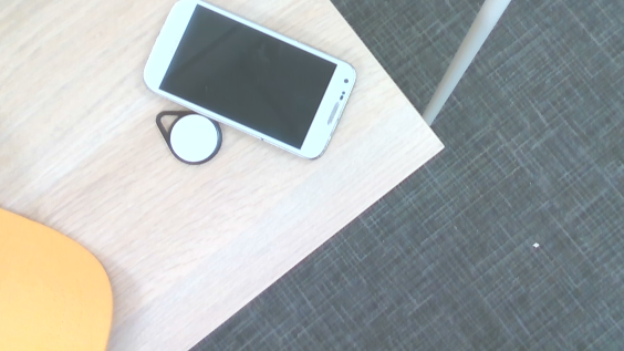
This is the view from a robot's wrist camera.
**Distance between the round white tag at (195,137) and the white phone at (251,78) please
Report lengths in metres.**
I get 0.052 metres.

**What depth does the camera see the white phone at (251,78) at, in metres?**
0.421 metres, roughly.

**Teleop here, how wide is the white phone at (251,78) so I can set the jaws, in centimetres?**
Roughly 6.5 centimetres.

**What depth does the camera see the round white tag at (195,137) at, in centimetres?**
The depth is 42.2 centimetres.

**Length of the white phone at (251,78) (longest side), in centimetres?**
Estimated 12.6 centimetres.

